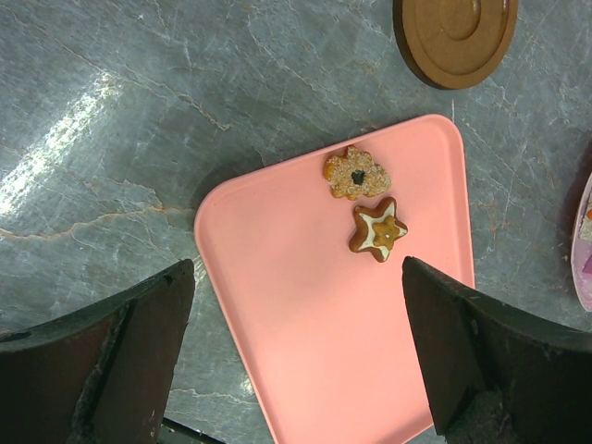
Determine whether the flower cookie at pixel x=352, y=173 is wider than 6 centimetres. No
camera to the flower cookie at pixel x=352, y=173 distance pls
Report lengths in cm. Roughly 26.1 centimetres
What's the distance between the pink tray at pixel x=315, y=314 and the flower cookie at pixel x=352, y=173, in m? Roughly 0.116 metres
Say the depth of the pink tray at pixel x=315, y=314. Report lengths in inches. Roughly 11.5 inches
